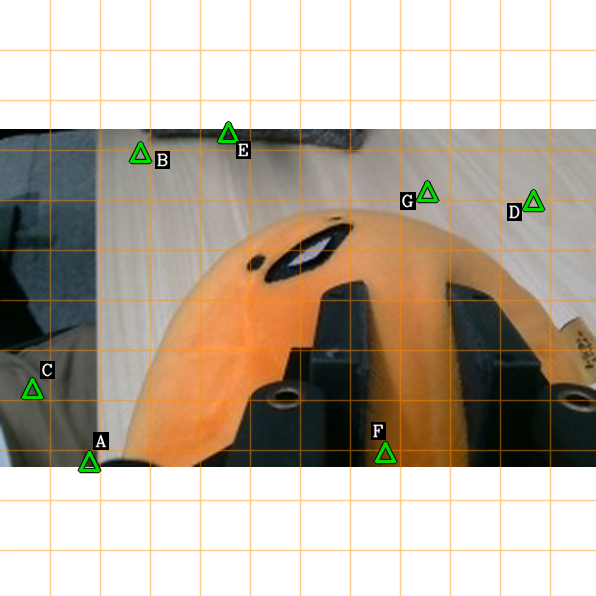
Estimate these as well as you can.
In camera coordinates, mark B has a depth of 0.332 m.
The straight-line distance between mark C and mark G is 0.275 m.
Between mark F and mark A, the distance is 0.285 m.
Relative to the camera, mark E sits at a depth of 0.316 m.
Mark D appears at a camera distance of 0.251 m.
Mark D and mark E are 0.194 m apart.
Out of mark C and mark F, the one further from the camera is mark C.
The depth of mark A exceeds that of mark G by 0.046 m.
